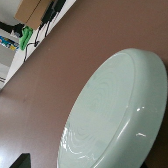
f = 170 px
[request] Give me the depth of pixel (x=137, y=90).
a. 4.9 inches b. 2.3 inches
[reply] a
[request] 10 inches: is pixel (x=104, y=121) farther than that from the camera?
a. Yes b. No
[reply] b
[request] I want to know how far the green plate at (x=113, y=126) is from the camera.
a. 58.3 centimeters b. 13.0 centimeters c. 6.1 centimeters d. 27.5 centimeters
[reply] b
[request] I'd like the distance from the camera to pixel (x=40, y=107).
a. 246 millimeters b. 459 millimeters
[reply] b
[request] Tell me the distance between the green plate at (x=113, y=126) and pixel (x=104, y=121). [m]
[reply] 0.016 meters
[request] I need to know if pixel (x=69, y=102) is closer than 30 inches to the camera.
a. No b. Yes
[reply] b
